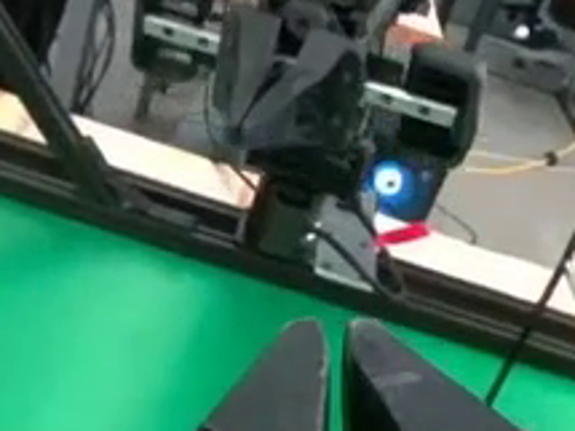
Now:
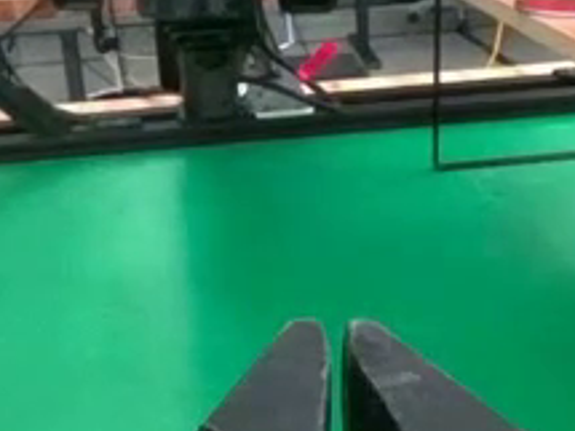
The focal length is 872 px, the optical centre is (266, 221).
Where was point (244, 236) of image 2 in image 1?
out of view
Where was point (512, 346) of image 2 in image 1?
out of view
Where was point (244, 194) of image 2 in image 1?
hidden
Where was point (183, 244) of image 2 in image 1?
out of view
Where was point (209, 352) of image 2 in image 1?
out of view
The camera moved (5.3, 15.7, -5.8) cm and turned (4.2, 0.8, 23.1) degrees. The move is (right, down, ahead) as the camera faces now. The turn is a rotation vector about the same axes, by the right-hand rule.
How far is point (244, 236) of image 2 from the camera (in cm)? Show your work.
Same point in image 1: out of view, so can't triangulate
Depth ≈ 56.1 cm
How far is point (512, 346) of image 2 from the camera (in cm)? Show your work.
Same point in image 1: out of view, so can't triangulate
Depth ≈ 42.6 cm
